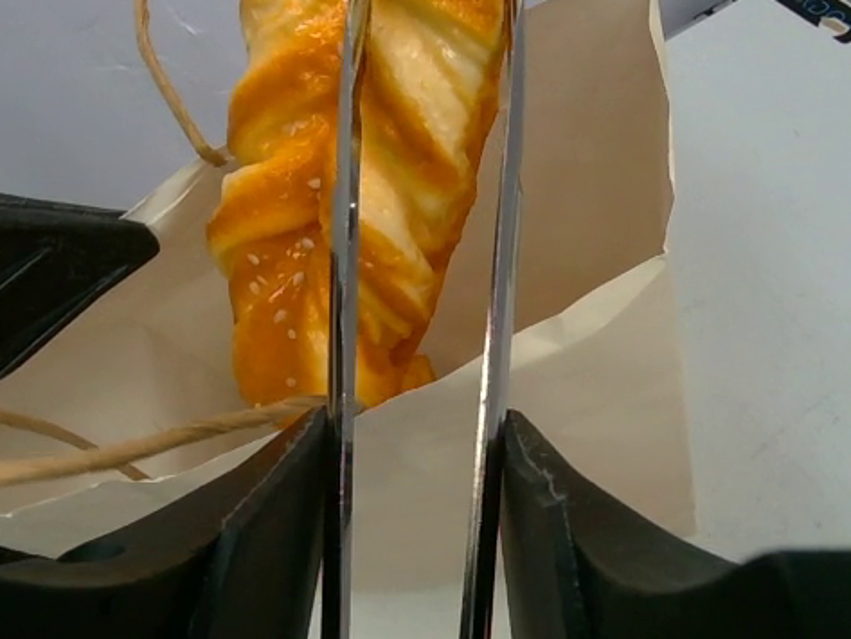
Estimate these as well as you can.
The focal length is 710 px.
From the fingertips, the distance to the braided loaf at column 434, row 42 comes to 98 mm.
